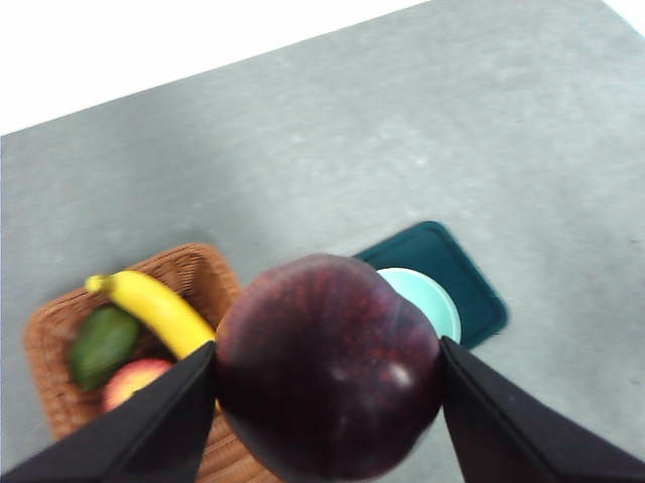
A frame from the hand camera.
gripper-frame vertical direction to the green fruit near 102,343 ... Down.
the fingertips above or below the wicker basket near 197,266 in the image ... Below.
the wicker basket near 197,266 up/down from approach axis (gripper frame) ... Down 12.4 centimetres.
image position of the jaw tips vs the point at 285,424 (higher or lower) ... Higher.
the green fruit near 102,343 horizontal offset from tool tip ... Left 21.3 centimetres.
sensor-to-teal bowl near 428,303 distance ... 51.2 centimetres.
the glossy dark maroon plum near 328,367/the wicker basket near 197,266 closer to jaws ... The glossy dark maroon plum.
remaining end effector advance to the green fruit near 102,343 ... 26.2 centimetres.
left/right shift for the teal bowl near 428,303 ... Right 10.9 centimetres.
